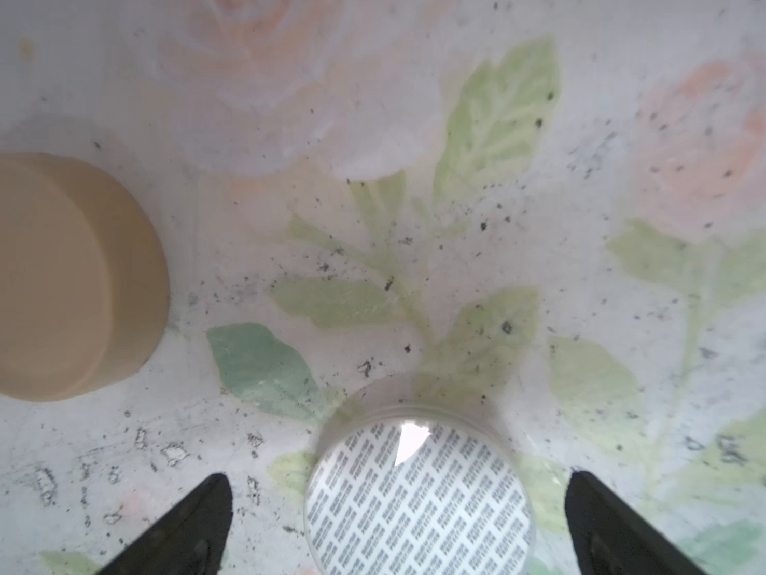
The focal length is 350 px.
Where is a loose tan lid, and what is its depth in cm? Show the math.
Location: (40, 277)
Endpoints: (43, 152), (43, 401)
Apparent size = 401 - 152 = 249 px
Real size ~ 8.1 cm
Distance from the camera = focal length * real size / apparent size = 350 * 8.1 / 249 = 11.4 cm
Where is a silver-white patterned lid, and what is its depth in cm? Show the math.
Location: (417, 514)
Endpoints: (305, 518), (531, 518)
Apparent size = 531 - 305 = 226 px
Real size ~ 8.2 cm
Distance from the camera = focal length * real size / apparent size = 350 * 8.2 / 226 = 12.7 cm
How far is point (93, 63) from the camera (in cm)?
12.1
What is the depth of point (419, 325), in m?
0.121
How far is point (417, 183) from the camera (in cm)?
11.3
